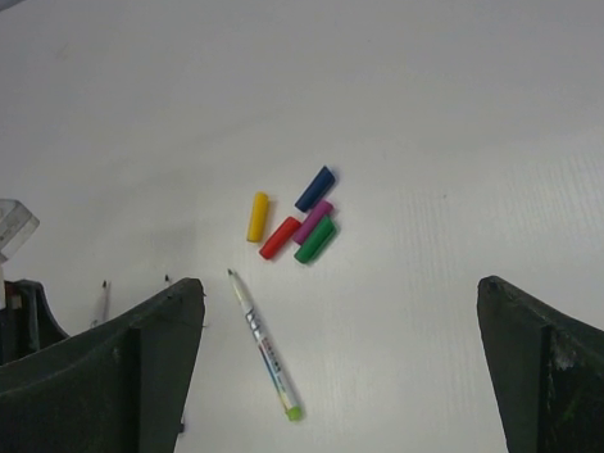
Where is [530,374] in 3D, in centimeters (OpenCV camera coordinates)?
(4.9, 3.2, 10.4)

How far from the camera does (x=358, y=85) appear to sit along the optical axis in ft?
1.407

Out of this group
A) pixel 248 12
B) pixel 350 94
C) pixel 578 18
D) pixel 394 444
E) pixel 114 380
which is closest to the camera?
pixel 114 380

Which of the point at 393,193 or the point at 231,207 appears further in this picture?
the point at 231,207

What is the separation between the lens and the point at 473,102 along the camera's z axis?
0.376 metres

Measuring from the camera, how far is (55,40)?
2.156 ft

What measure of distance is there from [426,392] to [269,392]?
0.398 ft

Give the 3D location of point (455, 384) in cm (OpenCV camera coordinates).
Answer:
(10.3, 10.5, 32.6)

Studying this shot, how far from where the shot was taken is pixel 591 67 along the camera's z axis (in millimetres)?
342

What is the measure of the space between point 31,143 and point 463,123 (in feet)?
1.643

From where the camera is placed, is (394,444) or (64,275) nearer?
(394,444)

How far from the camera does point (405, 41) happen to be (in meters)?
0.420

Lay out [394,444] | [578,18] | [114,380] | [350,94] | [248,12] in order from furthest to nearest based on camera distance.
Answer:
[248,12], [350,94], [578,18], [394,444], [114,380]

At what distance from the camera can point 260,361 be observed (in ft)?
1.303

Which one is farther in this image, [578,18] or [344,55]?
[344,55]

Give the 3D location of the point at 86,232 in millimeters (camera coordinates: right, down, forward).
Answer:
(-217, 7, 527)

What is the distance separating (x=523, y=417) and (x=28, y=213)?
37.3 cm

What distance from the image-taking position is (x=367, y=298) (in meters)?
0.372

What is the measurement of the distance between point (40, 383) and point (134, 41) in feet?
1.897

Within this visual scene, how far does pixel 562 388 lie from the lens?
0.089m

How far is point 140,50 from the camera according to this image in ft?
1.883

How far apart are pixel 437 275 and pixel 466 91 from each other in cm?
14.5

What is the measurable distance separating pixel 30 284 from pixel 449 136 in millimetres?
331
